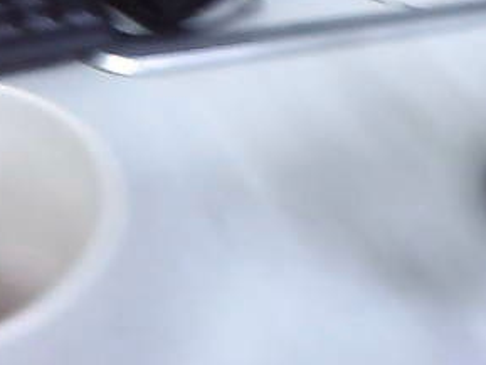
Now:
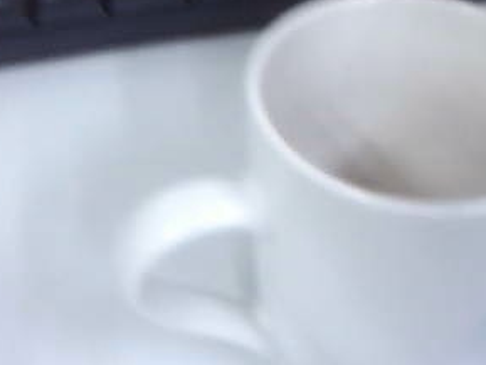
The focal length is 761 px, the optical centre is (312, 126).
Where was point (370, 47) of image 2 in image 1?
out of view
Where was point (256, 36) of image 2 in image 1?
out of view
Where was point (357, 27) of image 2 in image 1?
out of view
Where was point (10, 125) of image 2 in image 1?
out of view
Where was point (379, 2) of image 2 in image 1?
out of view
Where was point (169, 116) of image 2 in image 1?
out of view
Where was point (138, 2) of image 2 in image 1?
out of view
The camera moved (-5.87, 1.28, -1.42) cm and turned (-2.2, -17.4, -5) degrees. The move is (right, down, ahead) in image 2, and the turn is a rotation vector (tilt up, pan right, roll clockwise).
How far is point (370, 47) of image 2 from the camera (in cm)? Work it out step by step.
Same point in image 1: out of view, so can't triangulate
Depth by eye ≈ 22.8 cm
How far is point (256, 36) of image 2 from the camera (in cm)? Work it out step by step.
Same point in image 1: out of view, so can't triangulate
Depth by eye ≈ 39.6 cm
